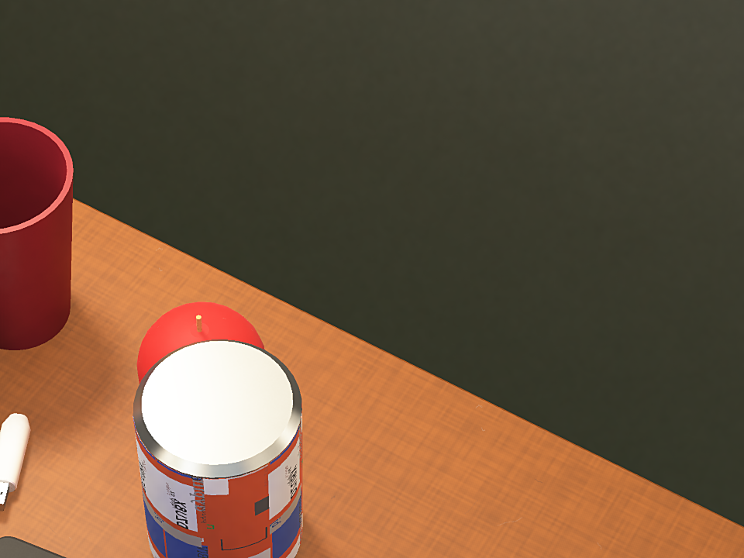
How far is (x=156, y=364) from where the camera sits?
85.4 centimetres

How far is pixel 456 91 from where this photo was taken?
4.463 feet

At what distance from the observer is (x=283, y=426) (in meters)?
0.833

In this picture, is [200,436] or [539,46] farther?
[539,46]

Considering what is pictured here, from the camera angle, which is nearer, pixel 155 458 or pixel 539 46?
pixel 155 458

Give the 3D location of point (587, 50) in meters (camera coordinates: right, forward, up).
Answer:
(0.142, 1.263, 0.150)

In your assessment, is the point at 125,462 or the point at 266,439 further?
the point at 125,462

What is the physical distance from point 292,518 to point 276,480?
0.157 ft

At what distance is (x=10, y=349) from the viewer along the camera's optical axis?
39.02 inches

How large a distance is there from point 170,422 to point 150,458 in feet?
0.057

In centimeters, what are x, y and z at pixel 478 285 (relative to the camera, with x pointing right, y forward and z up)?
(8.3, 150.4, -0.5)

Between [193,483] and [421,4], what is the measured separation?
574 millimetres

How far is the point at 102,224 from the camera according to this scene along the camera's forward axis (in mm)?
1046

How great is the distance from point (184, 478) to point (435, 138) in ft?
2.054

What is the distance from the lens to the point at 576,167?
1.348 metres

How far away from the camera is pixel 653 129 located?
4.203 ft

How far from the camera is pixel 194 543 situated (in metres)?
0.866

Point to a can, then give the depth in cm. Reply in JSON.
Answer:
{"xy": [220, 452], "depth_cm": 82.4}
